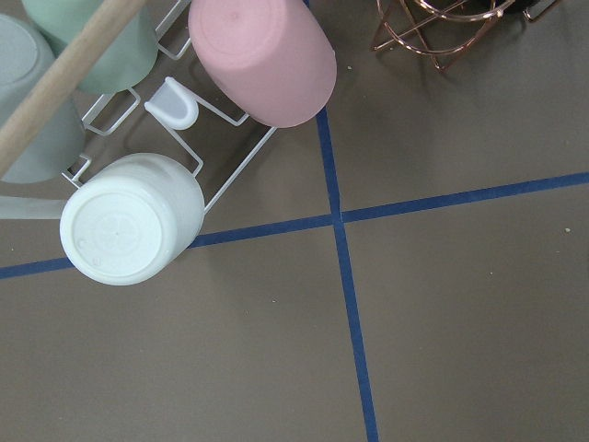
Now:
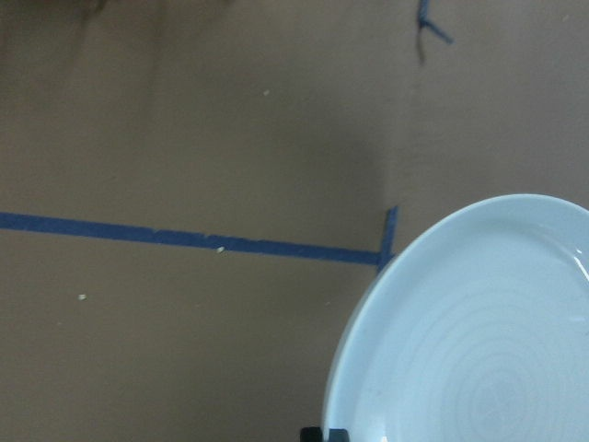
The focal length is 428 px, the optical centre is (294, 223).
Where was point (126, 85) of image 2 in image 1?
[557, 72]
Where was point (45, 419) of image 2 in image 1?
[562, 321]
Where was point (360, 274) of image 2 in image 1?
out of view
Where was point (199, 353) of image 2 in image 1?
out of view
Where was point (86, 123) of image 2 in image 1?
[538, 109]
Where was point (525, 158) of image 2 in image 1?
out of view
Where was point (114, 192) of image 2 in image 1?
[569, 151]
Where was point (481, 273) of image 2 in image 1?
out of view
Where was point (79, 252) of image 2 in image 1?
[557, 200]
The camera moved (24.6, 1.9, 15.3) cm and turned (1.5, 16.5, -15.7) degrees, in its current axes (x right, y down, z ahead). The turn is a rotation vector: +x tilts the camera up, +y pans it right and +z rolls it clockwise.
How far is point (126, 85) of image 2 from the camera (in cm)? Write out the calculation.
Match in image 1: (557, 72)
Lens distortion: small
Without the rotation = (557, 72) rotated by (-1.5, -16.5, 15.7) degrees = (434, 154)
Disparity in x = 434 - 126 = 308 px
Pixels from centre = 434 - 294 = 140 px
Depth = (focal length * move right - pixels from centre * move ahead) / disparity = (428 * 24.6 - 140 * 15.3) / 308 = (10528.8 - 2142) / 308 = 8386.8 / 308 = 27.2 cm
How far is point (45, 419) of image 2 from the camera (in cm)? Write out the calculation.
Match in image 1: (562, 321)
Lens distortion: small
Without the rotation = (562, 321) rotated by (-1.5, -16.5, 15.7) degrees = (383, 367)
Disparity in x = 383 - 45 = 338 px
Pixels from centre = 383 - 294 = 89 px
Depth = (focal length * move right - pixels from centre * move ahead) / disparity = (428 * 24.6 - 89 * 15.3) / 338 = (10528.8 - 1361.7) / 338 = 9167.1 / 338 = 27.1 cm
